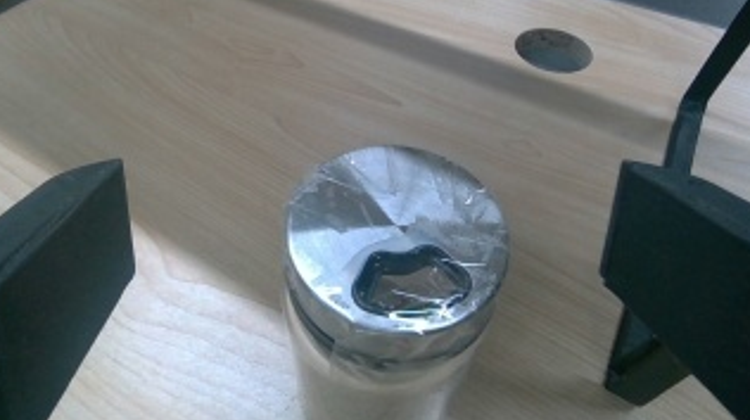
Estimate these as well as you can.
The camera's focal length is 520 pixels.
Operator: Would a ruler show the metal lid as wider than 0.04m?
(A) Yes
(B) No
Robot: (A)
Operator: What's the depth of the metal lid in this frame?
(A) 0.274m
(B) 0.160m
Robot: (B)
